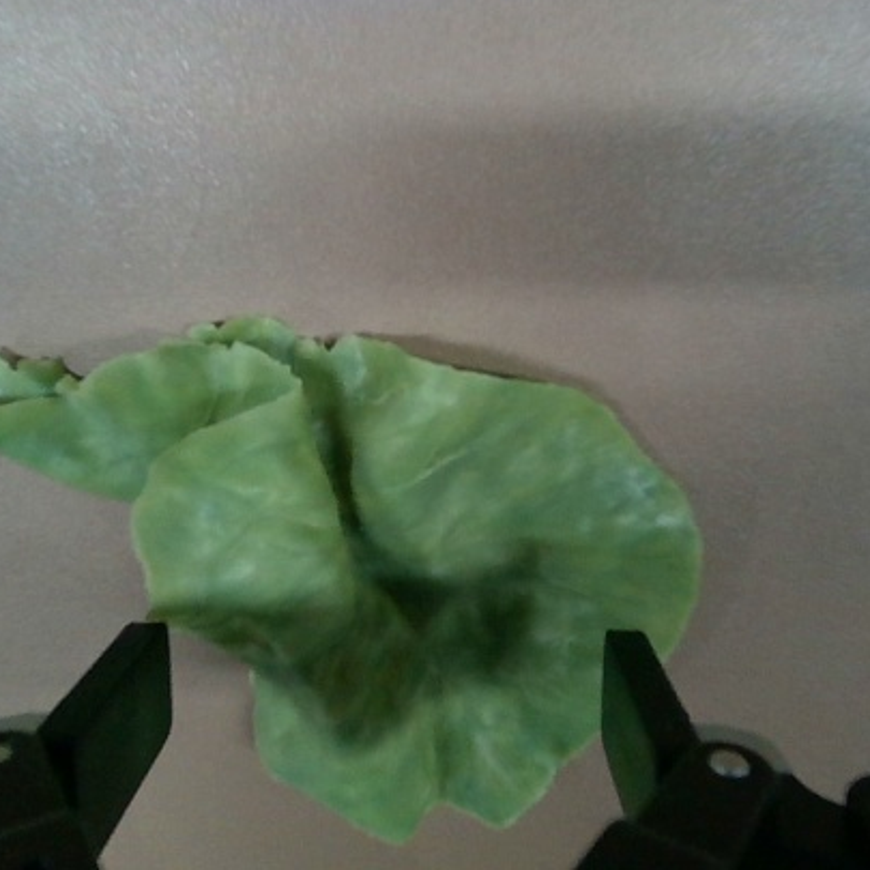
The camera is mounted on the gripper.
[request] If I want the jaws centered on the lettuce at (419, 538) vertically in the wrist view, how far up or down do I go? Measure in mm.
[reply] Up: 31 mm.
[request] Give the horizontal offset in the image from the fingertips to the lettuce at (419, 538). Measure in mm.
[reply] Right: 7 mm.
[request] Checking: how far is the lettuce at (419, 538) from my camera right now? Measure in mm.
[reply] 153 mm.
